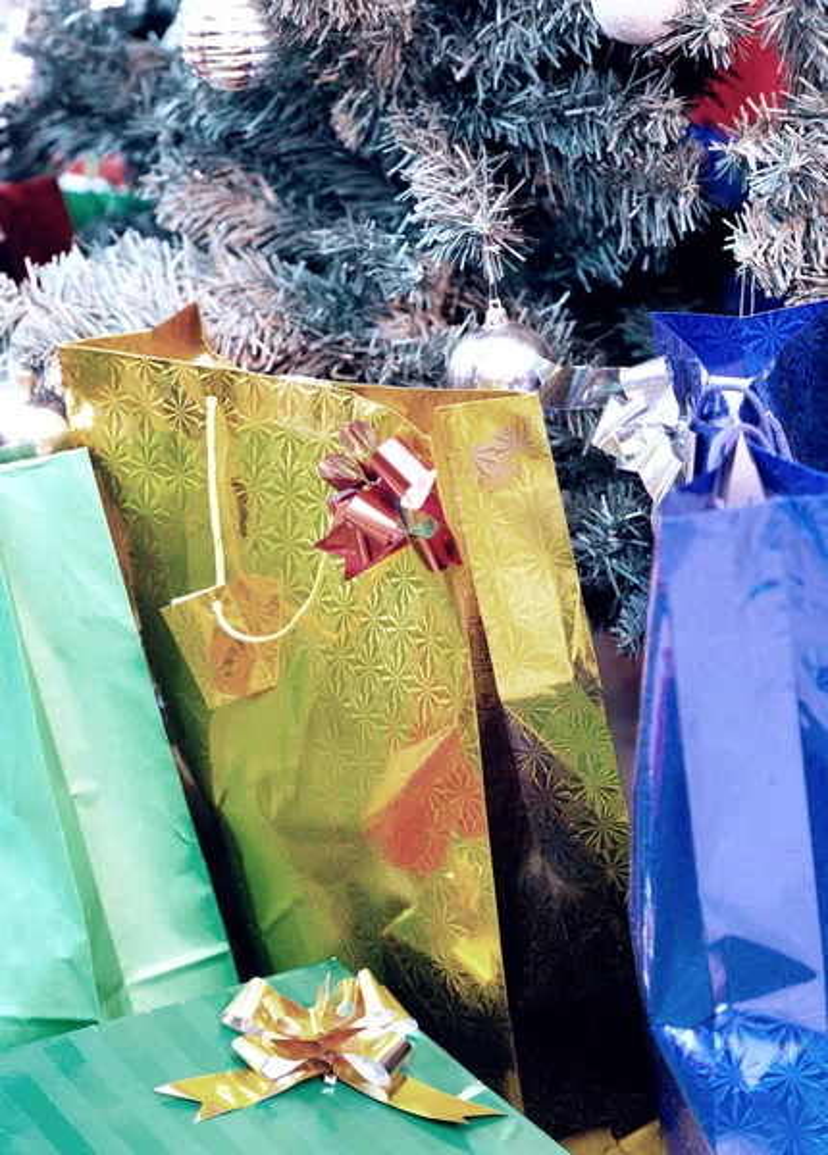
* **the gold gift bag at <391, 711> depth from viewpoint:** 96.0 cm
* **the red ribbon bow at <384, 503> camera depth:** 90.9 cm
* **distance camera to the silver ribbon at <647, 428>:** 91.2 cm
* **range the surface at <411, 772> to the silver ribbon at <647, 428>:** 19.2 cm
